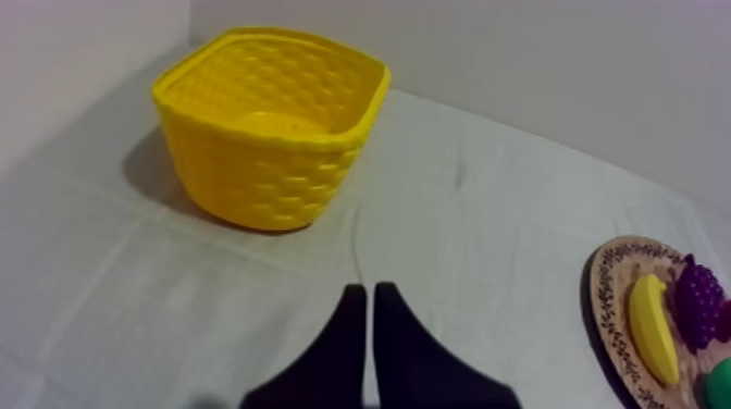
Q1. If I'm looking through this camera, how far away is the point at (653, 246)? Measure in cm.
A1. 49.2 cm

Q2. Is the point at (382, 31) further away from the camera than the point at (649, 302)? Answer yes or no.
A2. yes

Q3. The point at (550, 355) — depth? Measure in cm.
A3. 34.2 cm

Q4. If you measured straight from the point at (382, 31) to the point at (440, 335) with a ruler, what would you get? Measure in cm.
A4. 47.6 cm

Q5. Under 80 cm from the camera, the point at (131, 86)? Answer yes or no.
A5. yes

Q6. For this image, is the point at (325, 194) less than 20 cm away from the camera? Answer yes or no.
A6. no

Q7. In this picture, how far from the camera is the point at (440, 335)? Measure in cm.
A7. 33.7 cm

